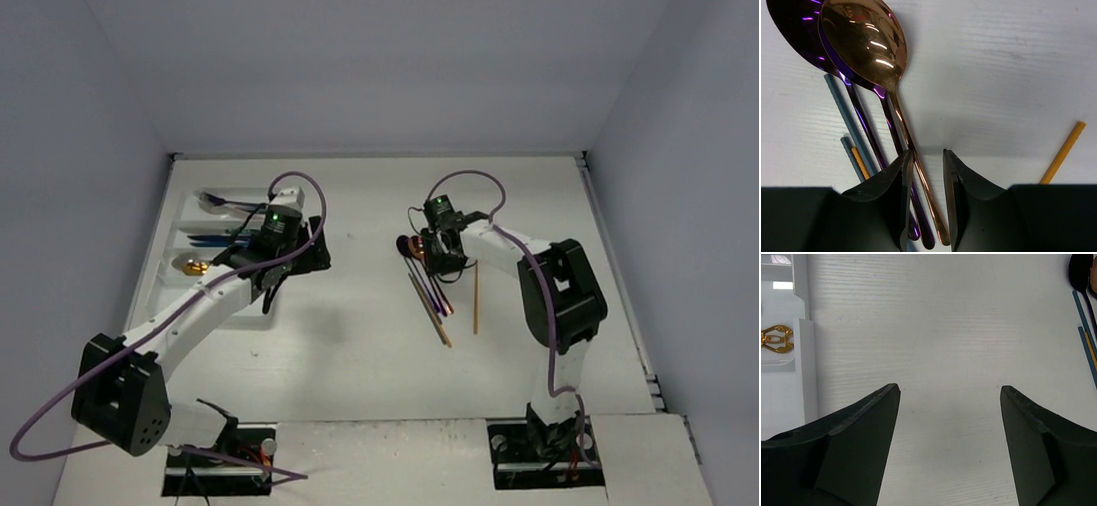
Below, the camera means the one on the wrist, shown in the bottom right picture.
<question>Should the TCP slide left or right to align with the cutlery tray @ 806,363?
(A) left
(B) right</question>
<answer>A</answer>
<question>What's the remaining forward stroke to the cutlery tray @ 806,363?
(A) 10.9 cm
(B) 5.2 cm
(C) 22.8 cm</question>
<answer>B</answer>
